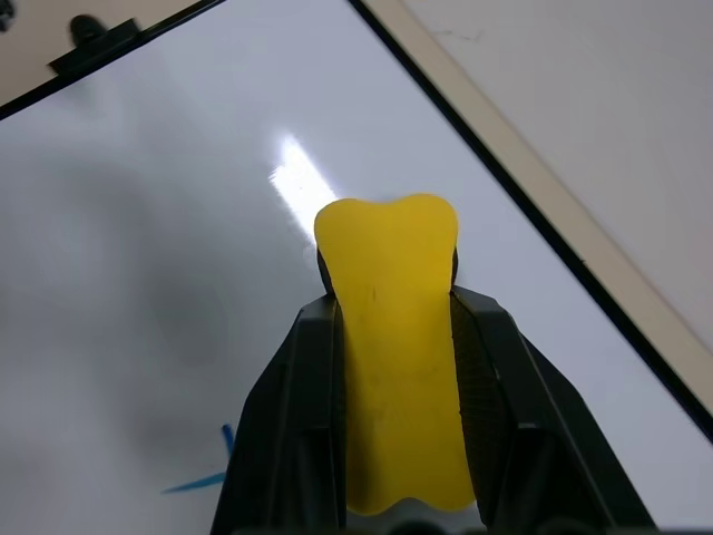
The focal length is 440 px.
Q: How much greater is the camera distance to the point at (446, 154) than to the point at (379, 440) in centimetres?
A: 4.0 cm.
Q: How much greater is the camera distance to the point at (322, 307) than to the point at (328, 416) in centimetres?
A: 3.0 cm.
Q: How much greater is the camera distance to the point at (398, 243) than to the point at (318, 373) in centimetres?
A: 3.2 cm.
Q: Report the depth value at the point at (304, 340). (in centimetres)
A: 7.8 cm.
